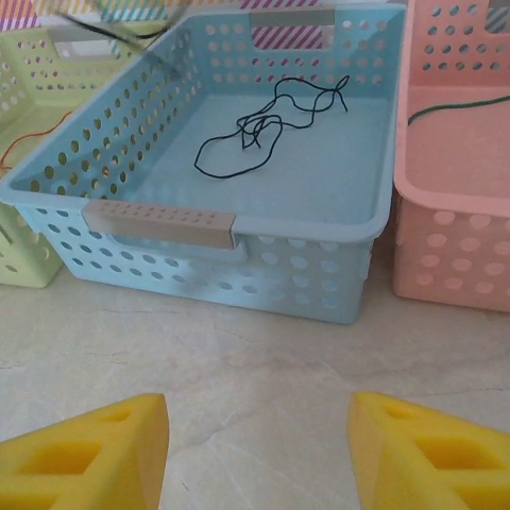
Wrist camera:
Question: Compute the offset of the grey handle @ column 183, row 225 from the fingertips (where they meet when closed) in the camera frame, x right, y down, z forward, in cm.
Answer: [-3.2, -4.9, 9.6]

